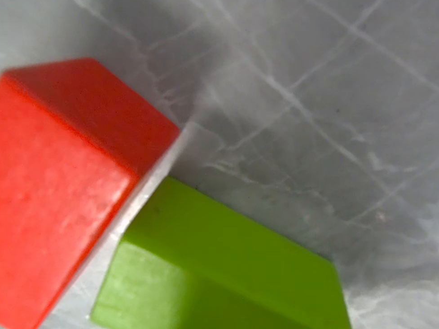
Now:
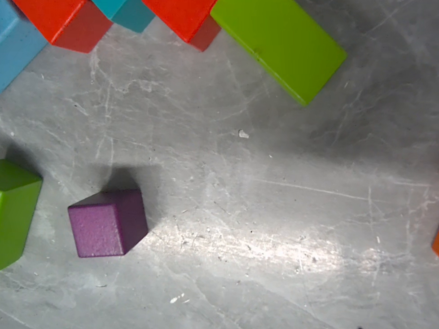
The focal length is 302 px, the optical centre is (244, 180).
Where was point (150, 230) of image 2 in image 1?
out of view
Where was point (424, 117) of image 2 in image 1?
out of view
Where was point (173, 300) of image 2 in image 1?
out of view
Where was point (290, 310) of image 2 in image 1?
out of view
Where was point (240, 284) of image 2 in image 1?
out of view
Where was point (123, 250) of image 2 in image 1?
out of view
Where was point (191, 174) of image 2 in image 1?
out of view
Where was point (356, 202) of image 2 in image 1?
out of view
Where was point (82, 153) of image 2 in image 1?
out of view
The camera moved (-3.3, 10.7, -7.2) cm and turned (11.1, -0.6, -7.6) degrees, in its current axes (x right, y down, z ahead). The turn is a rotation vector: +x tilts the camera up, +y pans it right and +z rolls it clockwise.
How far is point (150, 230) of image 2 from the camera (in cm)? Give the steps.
In image 1: out of view, so can't triangulate
Estimated depth: about 20.0 cm
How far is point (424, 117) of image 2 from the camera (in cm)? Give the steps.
In image 1: out of view, so can't triangulate
Estimated depth: about 16.7 cm
